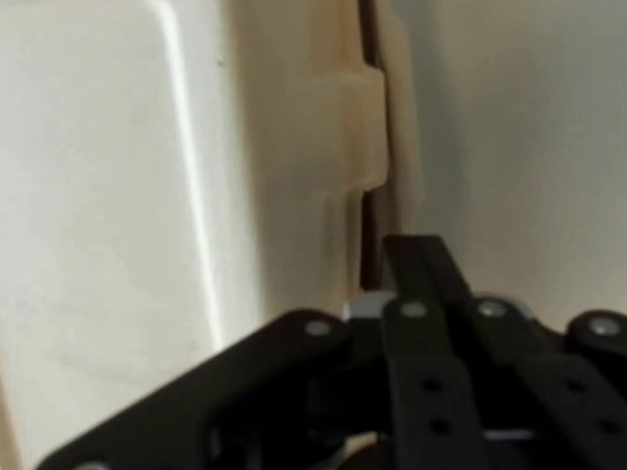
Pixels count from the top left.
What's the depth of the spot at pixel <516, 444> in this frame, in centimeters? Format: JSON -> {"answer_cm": 9.7}
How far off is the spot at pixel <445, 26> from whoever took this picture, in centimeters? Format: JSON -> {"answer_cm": 21.0}
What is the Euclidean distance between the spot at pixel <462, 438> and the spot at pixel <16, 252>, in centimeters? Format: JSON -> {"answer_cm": 14.3}
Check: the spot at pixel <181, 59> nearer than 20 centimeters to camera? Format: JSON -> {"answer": true}
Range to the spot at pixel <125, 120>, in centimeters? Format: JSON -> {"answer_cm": 16.5}
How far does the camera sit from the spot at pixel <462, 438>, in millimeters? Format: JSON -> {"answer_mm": 88}
